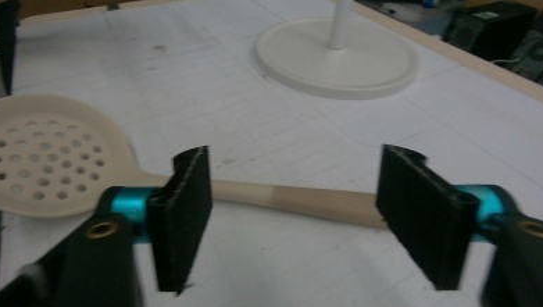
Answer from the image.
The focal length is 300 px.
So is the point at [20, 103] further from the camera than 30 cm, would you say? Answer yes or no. no
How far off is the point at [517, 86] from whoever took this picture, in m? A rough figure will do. 0.36 m
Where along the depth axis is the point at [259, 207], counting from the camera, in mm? 220 mm
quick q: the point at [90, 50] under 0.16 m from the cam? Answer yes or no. no
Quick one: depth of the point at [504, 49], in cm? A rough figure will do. 148 cm
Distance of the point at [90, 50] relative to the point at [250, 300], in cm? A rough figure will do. 39 cm
